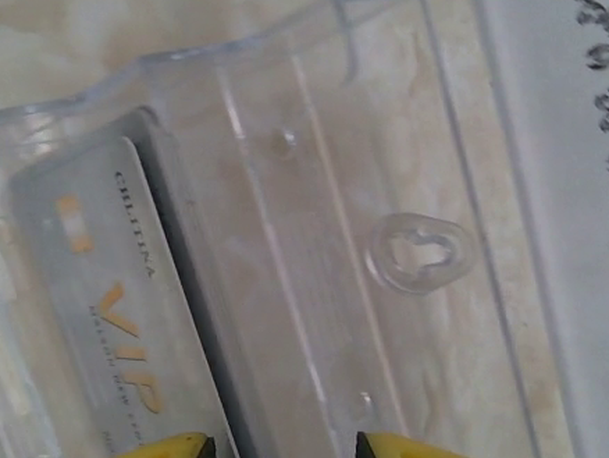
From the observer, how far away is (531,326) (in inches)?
12.22

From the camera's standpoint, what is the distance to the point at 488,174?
29.5 cm

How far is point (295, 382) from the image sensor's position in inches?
7.78

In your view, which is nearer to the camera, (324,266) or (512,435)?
(324,266)

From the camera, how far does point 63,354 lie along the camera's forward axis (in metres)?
0.145

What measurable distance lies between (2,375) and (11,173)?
53 mm

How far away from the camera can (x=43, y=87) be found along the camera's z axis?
15.1 centimetres

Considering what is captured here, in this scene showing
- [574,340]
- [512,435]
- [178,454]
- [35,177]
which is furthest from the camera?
[574,340]

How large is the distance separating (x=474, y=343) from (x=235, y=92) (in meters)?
0.171

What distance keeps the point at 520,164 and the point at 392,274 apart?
0.445 feet

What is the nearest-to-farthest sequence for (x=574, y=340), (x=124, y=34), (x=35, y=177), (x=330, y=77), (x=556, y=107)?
(x=35, y=177)
(x=124, y=34)
(x=330, y=77)
(x=556, y=107)
(x=574, y=340)

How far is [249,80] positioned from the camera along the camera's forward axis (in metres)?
0.198

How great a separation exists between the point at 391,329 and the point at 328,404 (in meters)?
0.046

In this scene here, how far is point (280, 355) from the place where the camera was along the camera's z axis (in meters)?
0.194

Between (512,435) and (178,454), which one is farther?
(512,435)

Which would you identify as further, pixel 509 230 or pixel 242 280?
pixel 509 230

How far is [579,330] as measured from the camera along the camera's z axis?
0.343 metres

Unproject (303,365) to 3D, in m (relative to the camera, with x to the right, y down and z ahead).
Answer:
(0.000, 0.051, 0.201)

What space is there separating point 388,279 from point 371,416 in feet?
0.189

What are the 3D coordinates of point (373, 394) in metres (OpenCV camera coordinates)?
(0.028, 0.068, 0.223)

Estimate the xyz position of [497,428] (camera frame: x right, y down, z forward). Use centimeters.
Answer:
(9.9, 10.2, 27.9)

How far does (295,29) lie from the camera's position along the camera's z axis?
216 millimetres

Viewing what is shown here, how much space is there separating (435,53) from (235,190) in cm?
14.4
